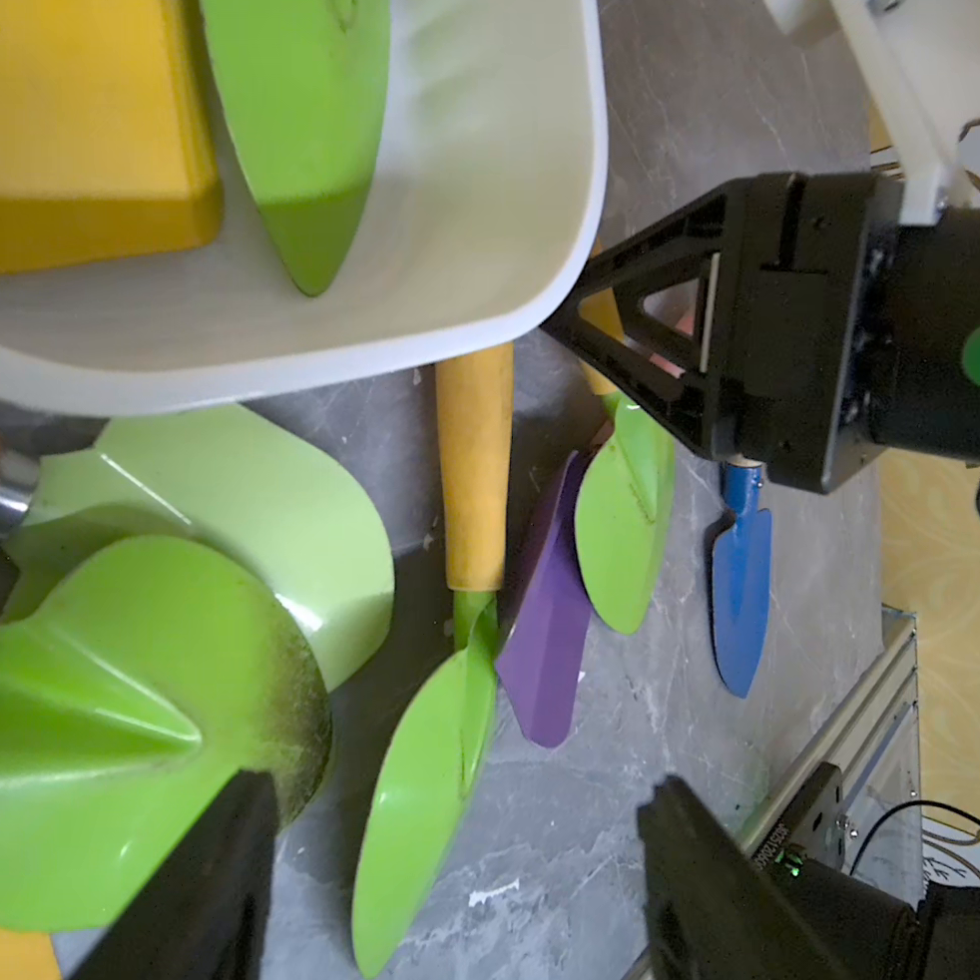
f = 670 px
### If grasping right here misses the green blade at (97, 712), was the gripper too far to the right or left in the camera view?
right

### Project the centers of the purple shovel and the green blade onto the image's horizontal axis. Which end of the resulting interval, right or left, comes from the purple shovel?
right

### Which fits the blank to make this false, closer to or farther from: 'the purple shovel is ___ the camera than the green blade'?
closer to

